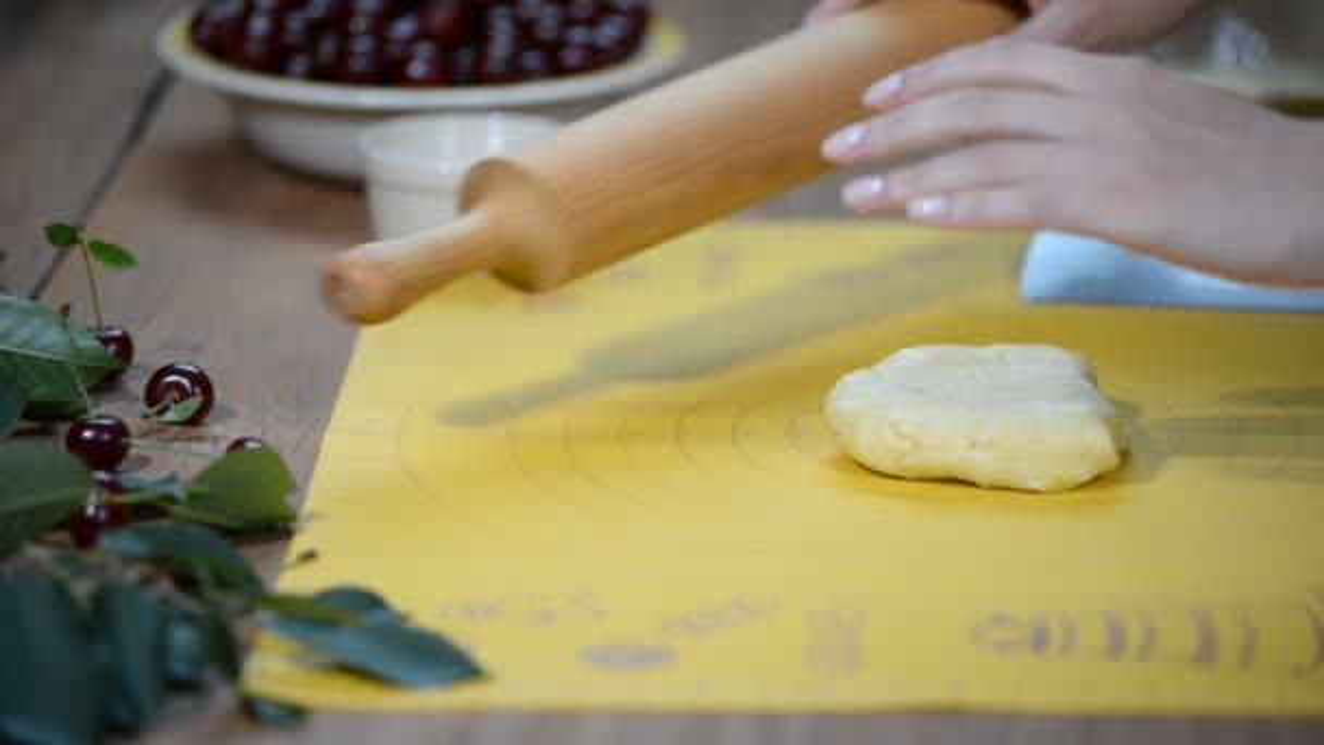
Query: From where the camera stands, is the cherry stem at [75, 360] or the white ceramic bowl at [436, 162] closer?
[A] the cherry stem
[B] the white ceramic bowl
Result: [A] the cherry stem
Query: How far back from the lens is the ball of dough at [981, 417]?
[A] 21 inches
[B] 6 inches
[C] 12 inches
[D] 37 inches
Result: [D] 37 inches
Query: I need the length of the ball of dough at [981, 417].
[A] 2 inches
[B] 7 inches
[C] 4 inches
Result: [C] 4 inches
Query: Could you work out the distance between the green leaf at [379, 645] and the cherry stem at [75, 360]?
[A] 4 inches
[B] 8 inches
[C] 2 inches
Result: [B] 8 inches
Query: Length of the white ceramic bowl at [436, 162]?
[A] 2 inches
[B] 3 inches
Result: [B] 3 inches
